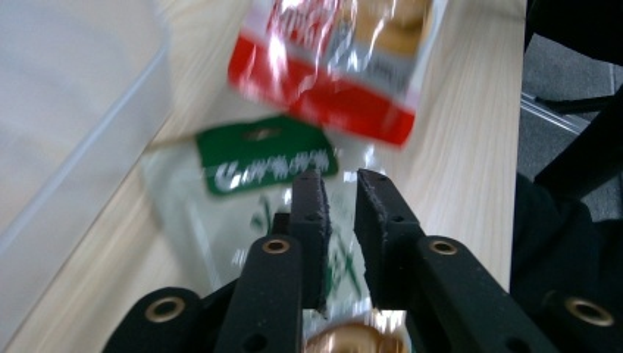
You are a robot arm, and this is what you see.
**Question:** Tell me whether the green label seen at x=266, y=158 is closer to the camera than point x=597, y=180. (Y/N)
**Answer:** Y

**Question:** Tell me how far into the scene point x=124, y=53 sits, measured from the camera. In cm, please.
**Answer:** Approx. 19.9 cm

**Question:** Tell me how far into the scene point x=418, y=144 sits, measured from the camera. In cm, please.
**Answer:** Approx. 20.6 cm

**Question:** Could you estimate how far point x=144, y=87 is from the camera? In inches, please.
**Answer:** Approx. 5.4 in

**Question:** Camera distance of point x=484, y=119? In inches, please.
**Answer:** Approx. 8.9 in

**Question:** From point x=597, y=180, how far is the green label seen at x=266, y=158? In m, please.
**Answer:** Approx. 0.395 m

